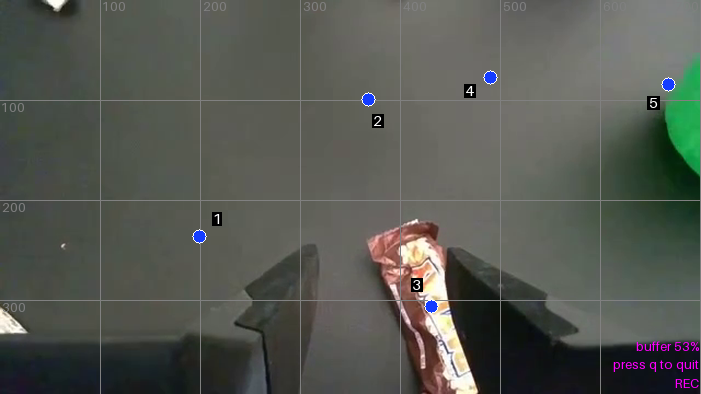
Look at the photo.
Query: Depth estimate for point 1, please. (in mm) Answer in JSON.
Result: {"result_mm": 217}
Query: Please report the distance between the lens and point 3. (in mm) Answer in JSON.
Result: {"result_mm": 174}
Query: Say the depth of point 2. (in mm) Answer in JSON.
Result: {"result_mm": 263}
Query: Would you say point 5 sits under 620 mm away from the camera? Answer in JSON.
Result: {"result": true}
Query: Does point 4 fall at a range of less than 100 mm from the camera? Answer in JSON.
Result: {"result": false}
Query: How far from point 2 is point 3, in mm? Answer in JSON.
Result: {"result_mm": 157}
